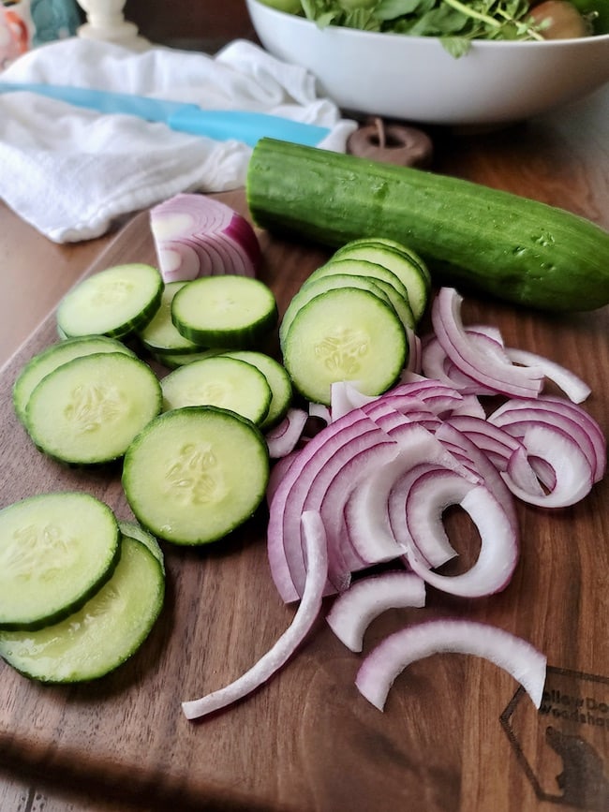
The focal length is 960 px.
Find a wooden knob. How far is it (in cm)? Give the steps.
Pixel: (392, 143)
Endpoints: (349, 138), (432, 150)
Size in pixels = sqrt((432 - 349)**2 + (150 - 138)**2) = 84 px
Real size ~ 4.4 cm
Distance = focal length * real size / size in pixels = 960 * 4.4 / 84 = 50.3 cm
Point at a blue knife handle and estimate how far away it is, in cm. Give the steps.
Pixel: (244, 126)
Endpoints: (167, 119), (326, 134)
Size in pixels = sqrt((326 - 167)**2 + (134 - 119)**2) = 160 px
Real size ~ 8.6 cm
Distance = focal length * real size / size in pixels = 960 * 8.6 / 160 = 51.6 cm
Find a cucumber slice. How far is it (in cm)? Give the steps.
Pixel: (195, 474)
Endpoints: (131, 508), (262, 438)
Size in pixels = sqrt((262 - 131)**2 + (508 - 438)**2) = 149 px
Real size ~ 5.1 cm
Distance = focal length * real size / size in pixels = 960 * 5.1 / 149 = 32.9 cm
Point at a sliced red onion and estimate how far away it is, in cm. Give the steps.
Pixel: (287, 637)
Endpoints: (199, 717), (324, 532)
Size in pixels = sqrt((324 - 199)**2 + (717 - 532)**2) = 223 px
Real size ~ 7.2 cm
Distance = focal length * real size / size in pixels = 960 * 7.2 / 223 = 31.0 cm
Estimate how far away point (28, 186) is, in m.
0.49
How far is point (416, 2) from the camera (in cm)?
49.3
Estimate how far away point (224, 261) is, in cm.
43.1
